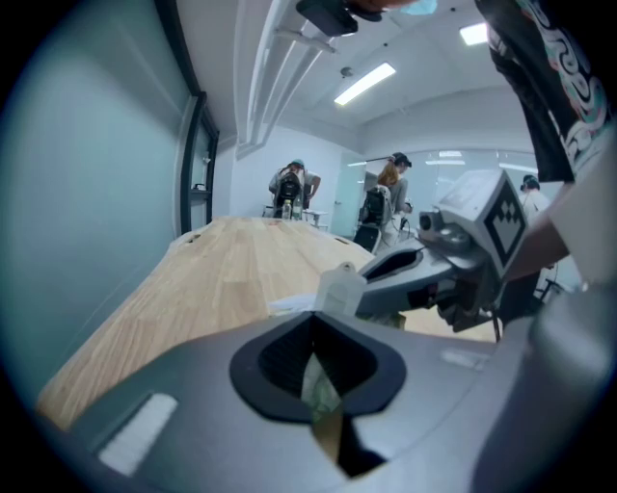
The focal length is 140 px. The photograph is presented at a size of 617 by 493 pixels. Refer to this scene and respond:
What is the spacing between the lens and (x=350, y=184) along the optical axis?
12.363ft

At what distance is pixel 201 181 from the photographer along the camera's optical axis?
1496 mm

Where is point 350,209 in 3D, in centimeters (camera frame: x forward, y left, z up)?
(401.1, -113.0, 93.4)

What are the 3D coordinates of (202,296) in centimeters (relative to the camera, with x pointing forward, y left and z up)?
(21.3, 19.0, -9.6)

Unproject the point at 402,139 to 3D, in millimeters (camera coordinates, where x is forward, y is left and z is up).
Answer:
(2588, -2102, 2368)

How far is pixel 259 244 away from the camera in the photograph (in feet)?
1.737

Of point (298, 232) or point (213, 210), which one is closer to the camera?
point (298, 232)

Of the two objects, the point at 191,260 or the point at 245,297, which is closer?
the point at 245,297

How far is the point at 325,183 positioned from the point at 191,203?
9.622ft

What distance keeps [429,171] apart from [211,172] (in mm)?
3733

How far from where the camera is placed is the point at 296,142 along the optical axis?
286.8 centimetres

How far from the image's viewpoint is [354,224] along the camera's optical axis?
423.7 cm

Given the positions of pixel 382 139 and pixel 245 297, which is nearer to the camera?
pixel 245 297

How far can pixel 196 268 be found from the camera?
11.43 inches

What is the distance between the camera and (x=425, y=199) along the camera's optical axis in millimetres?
2369

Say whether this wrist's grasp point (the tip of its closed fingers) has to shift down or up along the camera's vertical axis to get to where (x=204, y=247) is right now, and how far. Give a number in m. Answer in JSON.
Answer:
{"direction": "up", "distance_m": 0.034}

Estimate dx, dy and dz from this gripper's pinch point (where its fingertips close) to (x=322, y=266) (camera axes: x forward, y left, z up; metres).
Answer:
(0.312, -0.026, -0.018)

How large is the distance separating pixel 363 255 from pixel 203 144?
2025 millimetres

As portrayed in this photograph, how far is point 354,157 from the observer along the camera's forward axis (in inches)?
141.27

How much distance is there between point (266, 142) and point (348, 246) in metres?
2.857

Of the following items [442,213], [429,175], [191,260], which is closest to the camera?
[442,213]

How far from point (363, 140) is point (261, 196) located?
3319 millimetres

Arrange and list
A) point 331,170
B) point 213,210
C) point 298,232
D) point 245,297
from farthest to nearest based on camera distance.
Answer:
1. point 331,170
2. point 213,210
3. point 298,232
4. point 245,297

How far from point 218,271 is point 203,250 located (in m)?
0.148

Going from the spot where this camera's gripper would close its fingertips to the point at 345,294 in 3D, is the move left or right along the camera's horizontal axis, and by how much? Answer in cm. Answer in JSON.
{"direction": "right", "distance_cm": 2.3}

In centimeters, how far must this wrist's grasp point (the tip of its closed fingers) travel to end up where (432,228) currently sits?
13.6

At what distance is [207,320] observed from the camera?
169mm
